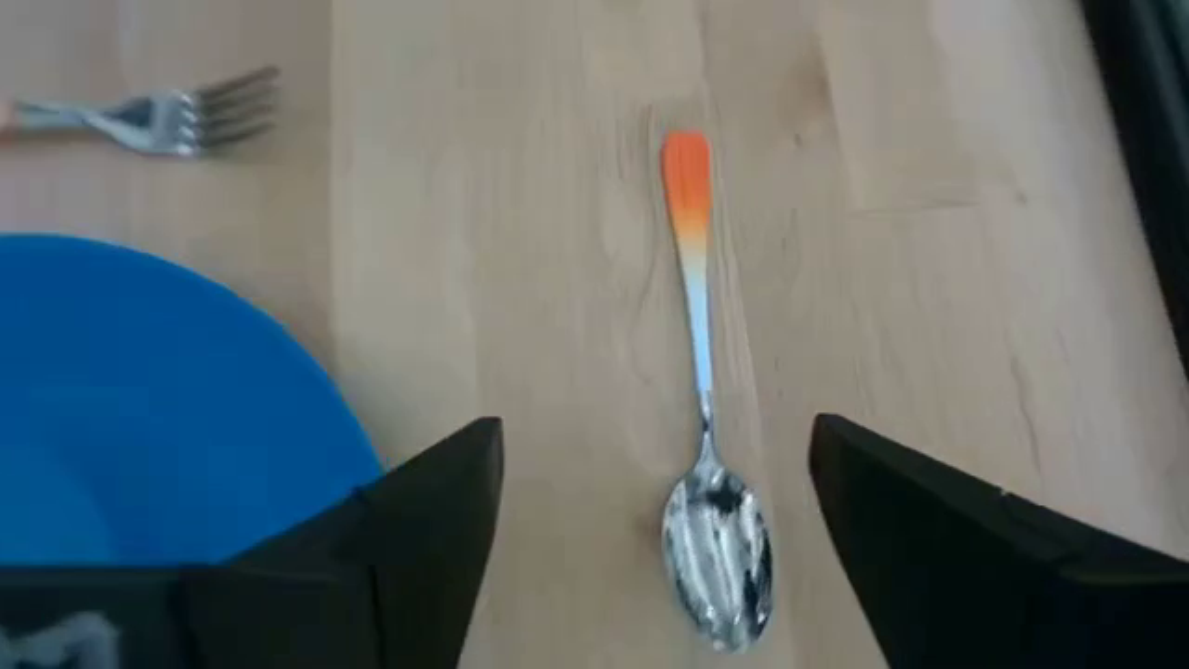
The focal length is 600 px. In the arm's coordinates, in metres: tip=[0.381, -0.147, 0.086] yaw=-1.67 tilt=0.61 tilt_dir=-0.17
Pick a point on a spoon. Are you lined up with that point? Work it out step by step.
Spoon: at (716, 532)
Spot straight below the gripper: (614, 461)
Gap right in the picture ~ 0.031 m
Gap up in the picture ~ -0.022 m
Picture right, in the arm's axes = (cos(yaw), sin(yaw)) = (cos(-1.67), sin(-1.67)) = (-0.099, -0.995)
Picture up, in the arm's axes = (-sin(yaw), cos(yaw)) = (0.995, -0.099)
Move = gap right * picture right + gap up * picture up = 0.031 * (-0.099, -0.995) + (-0.022) * (0.995, -0.099) = (-0.025, -0.029) m
New position = tip + move = (0.381, -0.147) + (-0.025, -0.029) = (0.356, -0.176) m
Distance to move = sqrt((-0.025)**2 + (-0.029)**2) = 0.038 m
Lined up (within 0.02 m)? 0.038 >= 0.02, so no
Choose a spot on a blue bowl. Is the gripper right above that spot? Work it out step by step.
Blue bowl: at (182, 439)
Spot straight below the gripper: (614, 461)
Gap right in the picture ~ -0.135 m
Gap up in the picture ~ 0.005 m
Picture right, in the arm's axes = (cos(yaw), sin(yaw)) = (cos(-1.67), sin(-1.67)) = (-0.099, -0.995)
Picture up, in the arm's axes = (-sin(yaw), cos(yaw)) = (0.995, -0.099)
Move = gap right * picture right + gap up * picture up = -0.135 * (-0.099, -0.995) + 0.005 * (0.995, -0.099) = (0.018, 0.134) m
New position = tip + move = (0.381, -0.147) + (0.018, 0.134) = (0.399, -0.013) m
Distance to move = sqrt(0.018**2 + 0.134**2) = 0.135 m
Lined up (within 0.02 m)? 0.135 >= 0.02, so no
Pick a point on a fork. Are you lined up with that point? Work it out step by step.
Fork: at (182, 123)
Spot straight below the gripper: (614, 461)
Gap right in the picture ~ -0.159 m
Gap up in the picture ~ 0.119 m
Picture right, in the arm's axes = (cos(yaw), sin(yaw)) = (cos(-1.67), sin(-1.67)) = (-0.099, -0.995)
Picture up, in the arm's axes = (-sin(yaw), cos(yaw)) = (0.995, -0.099)
Move = gap right * picture right + gap up * picture up = -0.159 * (-0.099, -0.995) + 0.119 * (0.995, -0.099) = (0.134, 0.146) m
New position = tip + move = (0.381, -0.147) + (0.134, 0.146) = (0.515, -0.001) m
Distance to move = sqrt(0.134**2 + 0.146**2) = 0.198 m
Lined up (within 0.02 m)? 0.198 >= 0.02, so no
